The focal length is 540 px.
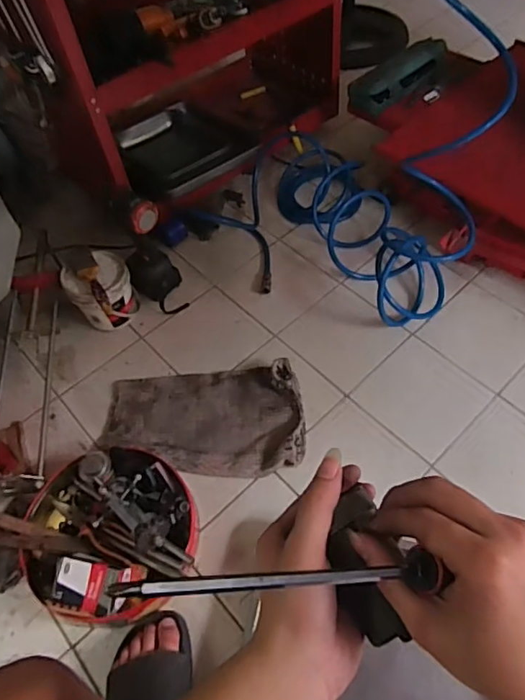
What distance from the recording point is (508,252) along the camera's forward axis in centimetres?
103.3

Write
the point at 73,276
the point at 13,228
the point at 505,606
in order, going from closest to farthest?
1. the point at 505,606
2. the point at 13,228
3. the point at 73,276

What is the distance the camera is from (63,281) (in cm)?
106.6

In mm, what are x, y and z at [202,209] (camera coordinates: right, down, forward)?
(-139, -336, 1256)

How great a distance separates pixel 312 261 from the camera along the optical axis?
3.966 feet

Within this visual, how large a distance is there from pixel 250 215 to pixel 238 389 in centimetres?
50.0

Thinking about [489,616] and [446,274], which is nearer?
[489,616]

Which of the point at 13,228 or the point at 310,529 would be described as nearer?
the point at 310,529

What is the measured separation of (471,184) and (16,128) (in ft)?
3.460

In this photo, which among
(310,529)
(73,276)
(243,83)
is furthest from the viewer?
(243,83)

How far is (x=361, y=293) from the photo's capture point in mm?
1142

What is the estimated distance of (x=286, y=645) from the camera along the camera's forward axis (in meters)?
0.312

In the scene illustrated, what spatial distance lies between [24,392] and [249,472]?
484 mm

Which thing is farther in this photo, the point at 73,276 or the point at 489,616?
the point at 73,276

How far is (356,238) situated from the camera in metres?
1.240

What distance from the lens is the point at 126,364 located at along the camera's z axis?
1.112 m

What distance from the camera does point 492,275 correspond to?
1136 mm

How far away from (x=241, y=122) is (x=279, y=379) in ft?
2.503

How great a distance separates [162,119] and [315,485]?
1.293 metres

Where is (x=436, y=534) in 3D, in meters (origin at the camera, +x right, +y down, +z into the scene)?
(0.099, 0.103, 0.304)

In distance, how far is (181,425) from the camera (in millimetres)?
1002

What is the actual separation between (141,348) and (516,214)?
815mm

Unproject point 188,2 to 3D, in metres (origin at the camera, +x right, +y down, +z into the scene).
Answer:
(-0.171, -0.813, 1.214)
